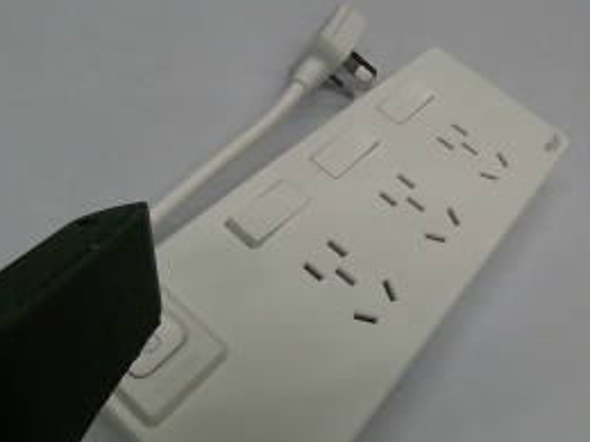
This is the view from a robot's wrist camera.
Prompt: What depth would a depth sensor at the camera report for the spot at pixel x=268, y=286?
Response: 162 mm

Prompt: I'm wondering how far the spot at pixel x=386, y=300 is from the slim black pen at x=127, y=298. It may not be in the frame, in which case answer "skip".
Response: skip

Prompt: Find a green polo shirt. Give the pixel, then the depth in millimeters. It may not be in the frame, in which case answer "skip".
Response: skip

